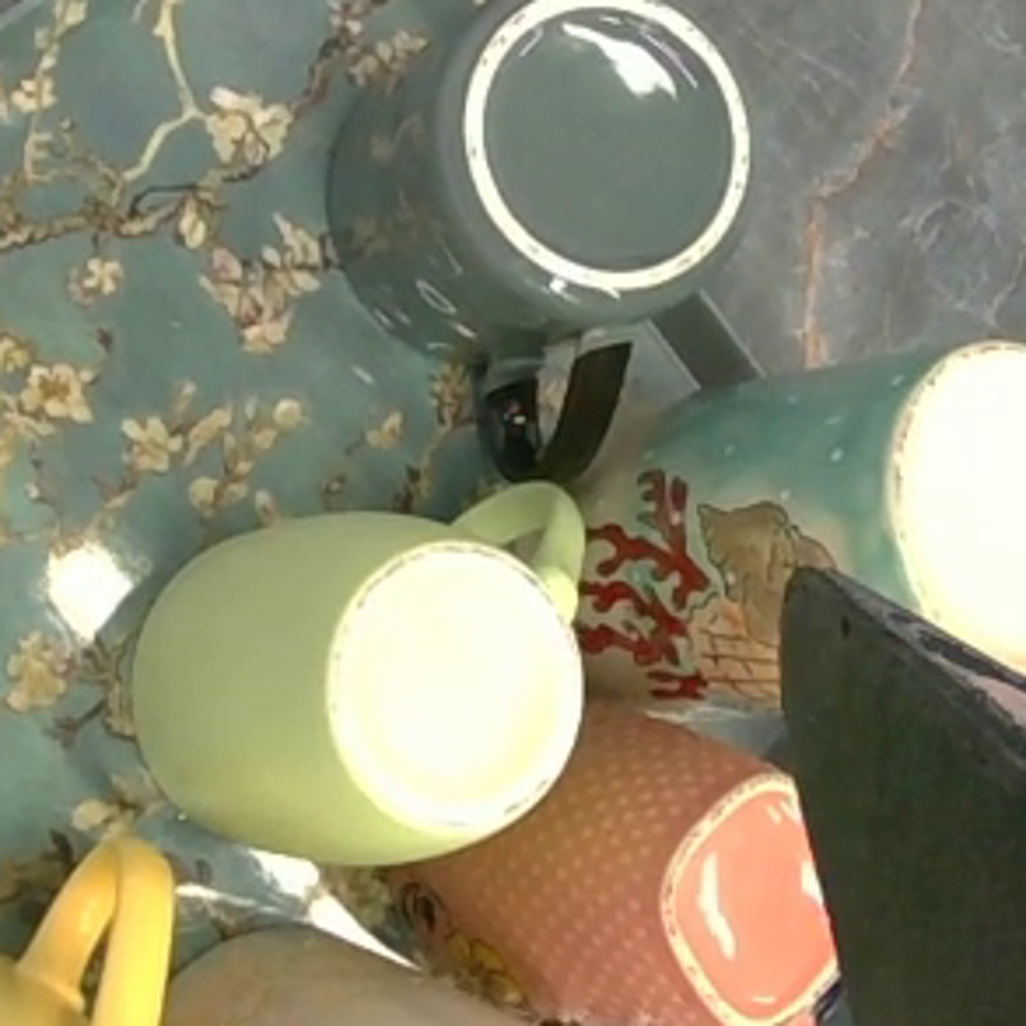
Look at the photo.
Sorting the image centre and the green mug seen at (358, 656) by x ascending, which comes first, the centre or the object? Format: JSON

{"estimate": "the object"}

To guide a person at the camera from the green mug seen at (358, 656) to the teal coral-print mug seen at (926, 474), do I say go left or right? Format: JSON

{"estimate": "right"}

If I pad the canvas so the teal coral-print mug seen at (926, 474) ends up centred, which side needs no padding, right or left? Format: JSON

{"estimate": "left"}

